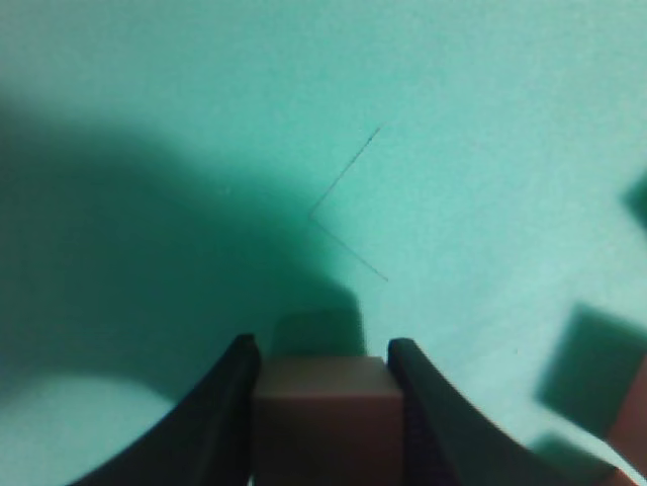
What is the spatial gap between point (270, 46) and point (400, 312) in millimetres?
77

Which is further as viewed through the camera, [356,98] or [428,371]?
[356,98]

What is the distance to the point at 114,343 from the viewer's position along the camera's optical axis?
132 mm

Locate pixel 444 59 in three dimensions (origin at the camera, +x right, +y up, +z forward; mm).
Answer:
(30, 42, 128)

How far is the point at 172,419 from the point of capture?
0.08m

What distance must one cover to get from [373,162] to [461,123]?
2.5 centimetres

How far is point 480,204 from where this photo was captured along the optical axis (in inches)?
5.24

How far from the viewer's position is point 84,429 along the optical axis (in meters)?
0.14

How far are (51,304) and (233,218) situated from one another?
0.05 m

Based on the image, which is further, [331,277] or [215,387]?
[331,277]

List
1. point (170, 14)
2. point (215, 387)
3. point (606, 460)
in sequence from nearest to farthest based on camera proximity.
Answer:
point (215, 387) < point (170, 14) < point (606, 460)

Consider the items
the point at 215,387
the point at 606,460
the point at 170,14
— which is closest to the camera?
the point at 215,387

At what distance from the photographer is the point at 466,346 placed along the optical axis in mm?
138

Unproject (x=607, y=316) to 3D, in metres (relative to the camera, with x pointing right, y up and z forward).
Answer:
(0.078, -0.026, 0.140)

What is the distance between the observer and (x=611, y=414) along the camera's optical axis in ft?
0.47

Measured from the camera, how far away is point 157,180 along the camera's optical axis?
127 mm

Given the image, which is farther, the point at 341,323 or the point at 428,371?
the point at 341,323

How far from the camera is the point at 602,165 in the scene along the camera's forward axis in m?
0.13

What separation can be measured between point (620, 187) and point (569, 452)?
0.251 ft

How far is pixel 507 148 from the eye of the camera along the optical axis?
132 mm

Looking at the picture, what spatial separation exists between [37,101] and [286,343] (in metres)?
0.09

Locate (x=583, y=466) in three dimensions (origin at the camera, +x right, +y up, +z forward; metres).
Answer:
(0.075, -0.070, 0.145)
